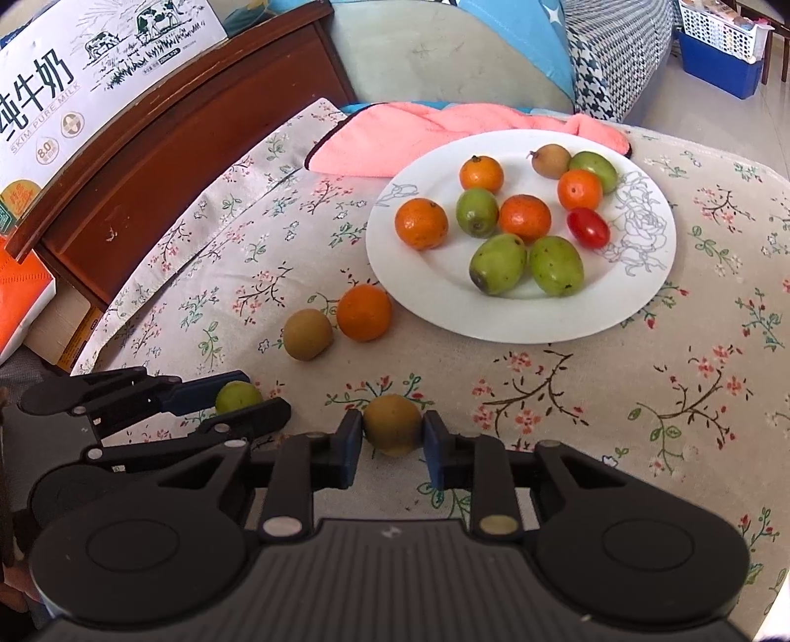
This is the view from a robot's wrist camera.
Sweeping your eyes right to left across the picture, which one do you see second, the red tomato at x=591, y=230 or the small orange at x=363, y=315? The small orange
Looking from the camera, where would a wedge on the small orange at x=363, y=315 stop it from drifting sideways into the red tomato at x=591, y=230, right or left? Right
